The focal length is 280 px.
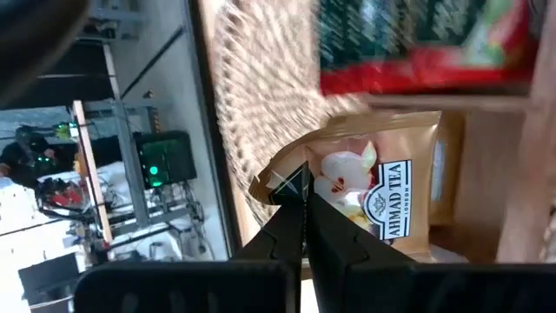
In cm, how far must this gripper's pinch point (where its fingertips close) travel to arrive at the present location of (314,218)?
2.6

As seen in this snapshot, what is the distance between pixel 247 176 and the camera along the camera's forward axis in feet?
1.137

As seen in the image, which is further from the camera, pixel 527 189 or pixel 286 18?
pixel 286 18

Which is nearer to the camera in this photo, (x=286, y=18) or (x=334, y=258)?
(x=334, y=258)

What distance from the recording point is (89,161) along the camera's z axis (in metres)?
2.187

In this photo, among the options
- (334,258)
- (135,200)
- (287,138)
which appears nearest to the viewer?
(334,258)

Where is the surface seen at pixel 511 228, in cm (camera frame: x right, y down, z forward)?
(8.6, 2.6, 10.4)

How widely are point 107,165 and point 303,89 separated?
2619 millimetres

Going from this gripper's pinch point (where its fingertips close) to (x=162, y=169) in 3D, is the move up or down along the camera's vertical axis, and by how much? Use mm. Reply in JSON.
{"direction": "down", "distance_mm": 68}

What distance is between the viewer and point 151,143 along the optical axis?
2.391 meters

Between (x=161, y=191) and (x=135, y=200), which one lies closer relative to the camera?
(x=135, y=200)

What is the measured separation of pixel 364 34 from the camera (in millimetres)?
115

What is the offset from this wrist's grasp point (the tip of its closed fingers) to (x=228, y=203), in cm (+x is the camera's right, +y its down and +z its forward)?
(-8.1, 4.2, 27.8)

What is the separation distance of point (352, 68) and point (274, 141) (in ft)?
0.568

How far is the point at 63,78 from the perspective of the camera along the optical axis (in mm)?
3162

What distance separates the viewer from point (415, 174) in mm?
104

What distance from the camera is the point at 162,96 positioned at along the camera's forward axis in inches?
117.83

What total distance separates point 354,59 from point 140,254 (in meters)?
3.492

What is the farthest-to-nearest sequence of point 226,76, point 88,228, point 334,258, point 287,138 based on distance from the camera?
point 88,228, point 226,76, point 287,138, point 334,258

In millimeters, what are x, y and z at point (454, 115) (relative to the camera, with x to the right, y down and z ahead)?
(91, -23, 146)

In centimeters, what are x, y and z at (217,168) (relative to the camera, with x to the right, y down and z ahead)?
(-8.4, 1.2, 38.4)

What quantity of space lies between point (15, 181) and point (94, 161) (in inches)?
40.94

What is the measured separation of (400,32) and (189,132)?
2.684 meters

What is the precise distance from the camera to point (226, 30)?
320 mm

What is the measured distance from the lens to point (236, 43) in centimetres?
31.0

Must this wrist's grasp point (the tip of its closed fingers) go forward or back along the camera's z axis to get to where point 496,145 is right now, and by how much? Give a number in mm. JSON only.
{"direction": "forward", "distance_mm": 28}

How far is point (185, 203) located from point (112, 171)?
0.726 metres
